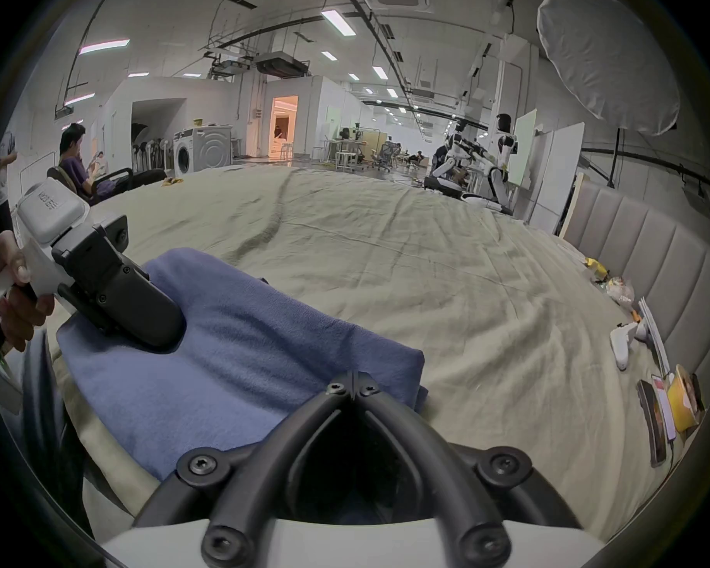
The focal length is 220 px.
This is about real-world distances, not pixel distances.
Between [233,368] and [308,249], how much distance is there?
186mm

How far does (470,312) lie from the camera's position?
215 mm

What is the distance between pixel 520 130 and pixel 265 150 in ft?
23.661

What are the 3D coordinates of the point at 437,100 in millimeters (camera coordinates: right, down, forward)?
(2654, -5894, 5074)

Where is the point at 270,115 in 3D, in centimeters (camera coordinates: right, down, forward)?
(-276.7, -551.4, 543.5)

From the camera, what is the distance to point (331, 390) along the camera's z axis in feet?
0.284

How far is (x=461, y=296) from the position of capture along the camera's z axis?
0.238 m

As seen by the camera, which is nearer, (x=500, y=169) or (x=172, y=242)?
(x=172, y=242)

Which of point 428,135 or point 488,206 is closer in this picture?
point 488,206

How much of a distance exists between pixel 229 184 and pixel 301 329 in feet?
2.113

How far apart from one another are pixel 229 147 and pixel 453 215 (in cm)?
279.0

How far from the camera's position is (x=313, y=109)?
5170 mm

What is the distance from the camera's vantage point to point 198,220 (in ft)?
1.006

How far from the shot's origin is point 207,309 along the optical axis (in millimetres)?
133

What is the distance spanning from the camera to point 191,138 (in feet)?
5.148

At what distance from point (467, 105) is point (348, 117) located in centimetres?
395.5

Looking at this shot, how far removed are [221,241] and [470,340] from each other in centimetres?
31.7

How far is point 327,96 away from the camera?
5008mm

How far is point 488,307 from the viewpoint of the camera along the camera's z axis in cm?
22.7

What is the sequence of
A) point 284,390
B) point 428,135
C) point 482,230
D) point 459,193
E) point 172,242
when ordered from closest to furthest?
point 284,390 < point 172,242 < point 482,230 < point 459,193 < point 428,135

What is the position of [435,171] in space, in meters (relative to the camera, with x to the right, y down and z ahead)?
(1.480, -2.056, 3.497)

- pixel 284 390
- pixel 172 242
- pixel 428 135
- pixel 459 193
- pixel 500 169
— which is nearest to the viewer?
pixel 284 390

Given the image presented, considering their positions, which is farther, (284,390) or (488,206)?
(488,206)
